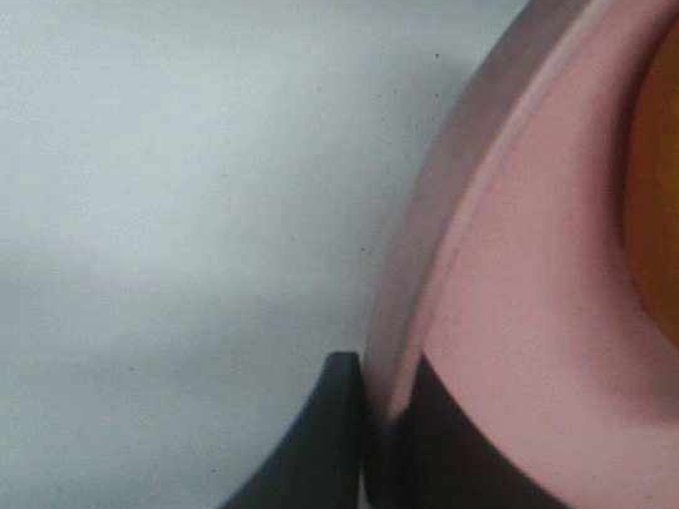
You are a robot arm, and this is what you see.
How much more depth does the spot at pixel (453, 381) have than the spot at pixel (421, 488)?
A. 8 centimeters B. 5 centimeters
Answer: B.
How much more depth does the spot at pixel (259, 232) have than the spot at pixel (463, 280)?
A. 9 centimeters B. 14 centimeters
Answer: A.
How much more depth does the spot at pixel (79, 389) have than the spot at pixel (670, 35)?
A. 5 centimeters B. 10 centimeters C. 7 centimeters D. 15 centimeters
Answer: C.
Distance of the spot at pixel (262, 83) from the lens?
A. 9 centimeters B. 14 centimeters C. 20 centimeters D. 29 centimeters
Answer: C.
